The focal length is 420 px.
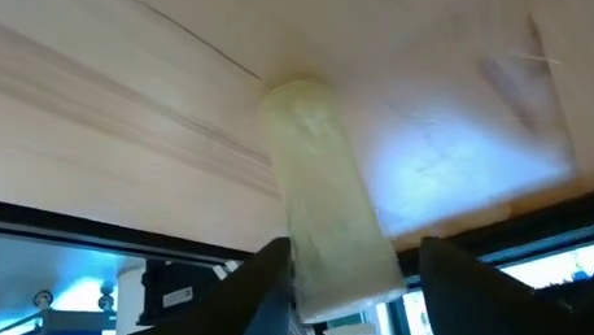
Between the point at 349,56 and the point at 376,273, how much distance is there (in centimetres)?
5.9

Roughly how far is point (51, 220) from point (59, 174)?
0.042 m

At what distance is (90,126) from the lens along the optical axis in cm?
13.5

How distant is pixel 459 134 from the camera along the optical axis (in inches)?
6.52

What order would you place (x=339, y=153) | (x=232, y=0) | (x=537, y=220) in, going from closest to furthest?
1. (x=232, y=0)
2. (x=339, y=153)
3. (x=537, y=220)

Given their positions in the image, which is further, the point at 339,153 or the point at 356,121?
the point at 356,121

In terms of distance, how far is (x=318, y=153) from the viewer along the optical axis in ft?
0.398

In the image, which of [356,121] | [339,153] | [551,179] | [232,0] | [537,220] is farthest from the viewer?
[537,220]

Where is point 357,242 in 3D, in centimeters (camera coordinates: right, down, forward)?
(1.6, 2.0, 11.0)

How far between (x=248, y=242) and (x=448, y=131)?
143 millimetres

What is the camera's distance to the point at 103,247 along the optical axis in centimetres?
21.7

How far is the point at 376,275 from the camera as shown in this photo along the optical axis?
0.346 feet

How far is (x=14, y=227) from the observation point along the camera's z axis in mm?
184

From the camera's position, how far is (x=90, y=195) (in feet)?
0.584

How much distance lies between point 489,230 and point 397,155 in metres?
0.154

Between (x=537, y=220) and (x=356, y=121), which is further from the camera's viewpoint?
(x=537, y=220)

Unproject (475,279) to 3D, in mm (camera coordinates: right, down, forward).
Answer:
(35, 22, 80)

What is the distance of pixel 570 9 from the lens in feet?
0.361

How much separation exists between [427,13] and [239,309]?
85 millimetres

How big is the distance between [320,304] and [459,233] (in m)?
0.227

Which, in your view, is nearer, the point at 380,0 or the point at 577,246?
the point at 380,0

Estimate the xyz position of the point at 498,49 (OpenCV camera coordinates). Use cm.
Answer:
(6.0, -3.5, 12.2)

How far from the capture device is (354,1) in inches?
3.98
